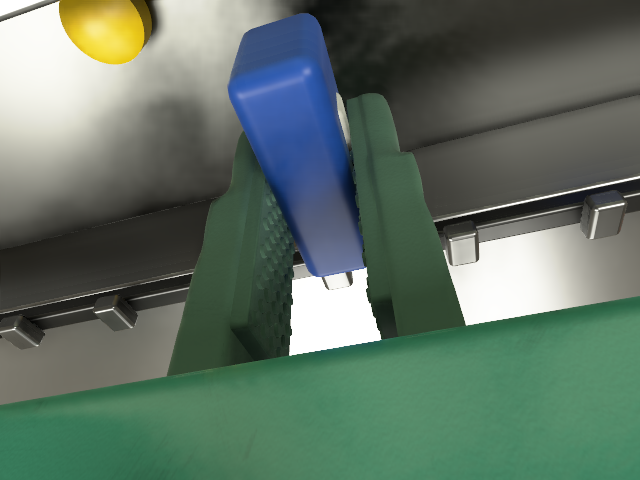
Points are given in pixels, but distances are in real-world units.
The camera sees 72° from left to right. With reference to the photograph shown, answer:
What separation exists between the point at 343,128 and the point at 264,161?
0.021 m

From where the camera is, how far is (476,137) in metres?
0.193

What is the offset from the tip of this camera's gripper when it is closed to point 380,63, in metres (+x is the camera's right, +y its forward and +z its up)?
(0.024, 0.033, 0.030)

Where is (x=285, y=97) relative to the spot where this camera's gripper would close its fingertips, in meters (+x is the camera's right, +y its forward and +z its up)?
(-0.006, -0.054, -0.011)

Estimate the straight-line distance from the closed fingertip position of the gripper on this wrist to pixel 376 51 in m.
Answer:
0.050

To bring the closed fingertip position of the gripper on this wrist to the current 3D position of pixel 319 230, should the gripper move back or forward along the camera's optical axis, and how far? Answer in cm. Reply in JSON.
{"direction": "back", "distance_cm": 3.0}

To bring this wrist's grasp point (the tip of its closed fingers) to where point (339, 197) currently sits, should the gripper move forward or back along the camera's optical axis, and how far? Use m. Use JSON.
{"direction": "back", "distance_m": 0.037}

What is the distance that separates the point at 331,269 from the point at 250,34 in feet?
0.204

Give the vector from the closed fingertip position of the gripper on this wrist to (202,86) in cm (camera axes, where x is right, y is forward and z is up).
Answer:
(-4.8, 3.9, 2.3)

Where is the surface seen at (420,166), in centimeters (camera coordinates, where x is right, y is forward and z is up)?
(4.3, 18.9, 3.2)

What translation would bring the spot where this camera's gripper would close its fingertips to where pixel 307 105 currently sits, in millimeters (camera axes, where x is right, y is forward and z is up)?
(-2, -53, -13)

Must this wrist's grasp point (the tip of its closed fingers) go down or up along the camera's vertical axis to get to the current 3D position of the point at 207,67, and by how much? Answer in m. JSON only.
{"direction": "up", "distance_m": 0.029}

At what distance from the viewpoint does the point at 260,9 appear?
160 mm

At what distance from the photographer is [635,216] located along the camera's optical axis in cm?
16.5

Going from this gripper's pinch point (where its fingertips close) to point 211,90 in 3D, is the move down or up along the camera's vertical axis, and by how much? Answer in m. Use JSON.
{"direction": "up", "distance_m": 0.022}

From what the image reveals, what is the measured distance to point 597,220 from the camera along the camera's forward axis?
0.145 meters

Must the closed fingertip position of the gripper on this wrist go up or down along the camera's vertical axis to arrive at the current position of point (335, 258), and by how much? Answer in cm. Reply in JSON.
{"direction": "down", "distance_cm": 4.4}

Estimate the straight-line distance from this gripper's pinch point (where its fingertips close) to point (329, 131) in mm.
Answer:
51

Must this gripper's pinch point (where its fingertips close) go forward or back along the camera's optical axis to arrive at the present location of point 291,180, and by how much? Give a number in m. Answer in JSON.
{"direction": "back", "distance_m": 0.040}

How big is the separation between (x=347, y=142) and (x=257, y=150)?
2.3 cm
